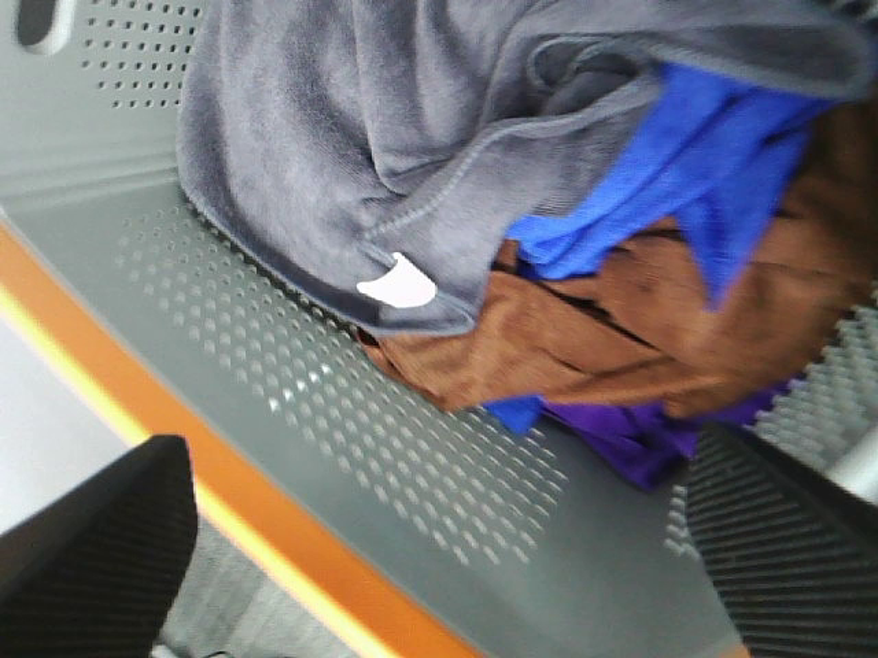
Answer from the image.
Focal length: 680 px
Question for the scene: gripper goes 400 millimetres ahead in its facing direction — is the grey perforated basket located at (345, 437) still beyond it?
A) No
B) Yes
A
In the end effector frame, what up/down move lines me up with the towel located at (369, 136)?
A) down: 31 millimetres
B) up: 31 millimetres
B
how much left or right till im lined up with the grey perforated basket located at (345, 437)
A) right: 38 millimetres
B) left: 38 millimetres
B
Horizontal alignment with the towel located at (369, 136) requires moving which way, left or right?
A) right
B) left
B
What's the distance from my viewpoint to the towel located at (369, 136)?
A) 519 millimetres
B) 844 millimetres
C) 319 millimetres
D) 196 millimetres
C
